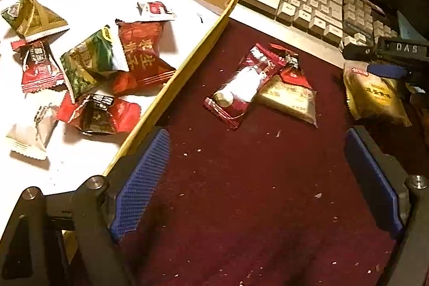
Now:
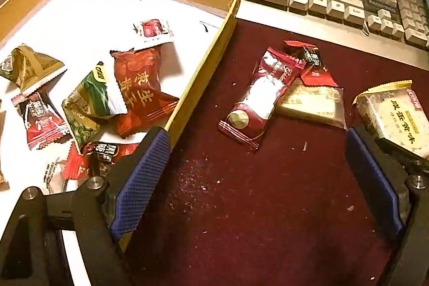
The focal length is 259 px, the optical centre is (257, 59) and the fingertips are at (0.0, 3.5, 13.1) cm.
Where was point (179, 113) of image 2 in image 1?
[171, 86]
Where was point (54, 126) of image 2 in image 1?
[51, 74]
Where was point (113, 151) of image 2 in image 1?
[110, 102]
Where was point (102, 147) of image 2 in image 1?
[99, 97]
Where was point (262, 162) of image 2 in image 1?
[241, 141]
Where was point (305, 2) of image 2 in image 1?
[292, 14]
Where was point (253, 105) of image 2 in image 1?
[237, 89]
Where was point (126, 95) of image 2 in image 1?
[129, 57]
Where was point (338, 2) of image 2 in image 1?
[320, 19]
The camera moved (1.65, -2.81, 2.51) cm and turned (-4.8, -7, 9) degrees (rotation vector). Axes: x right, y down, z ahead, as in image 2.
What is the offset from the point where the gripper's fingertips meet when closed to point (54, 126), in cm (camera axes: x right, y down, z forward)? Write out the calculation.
In image 1: (51, 74)
Lens distortion: too large to triangulate
Depth ≈ 14.0 cm
Right of the camera ≈ -14.8 cm
Down from the camera ≈ 4.9 cm
Offset = (right, down, depth) - fingertips = (-14.8, 4.9, 14.0) - (0.0, 3.5, 13.1) = (-14.8, 1.4, 0.9) cm
Would closing now pinch that exact spot? no
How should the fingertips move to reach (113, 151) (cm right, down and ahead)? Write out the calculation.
In image 1: (110, 102)
Lens distortion: too large to triangulate
Depth ≈ 13.4 cm
Right of the camera ≈ -8.9 cm
Down from the camera ≈ 5.7 cm
Offset = (right, down, depth) - fingertips = (-8.9, 5.7, 13.4) - (0.0, 3.5, 13.1) = (-8.9, 2.2, 0.3) cm
Would closing now pinch that exact spot? no
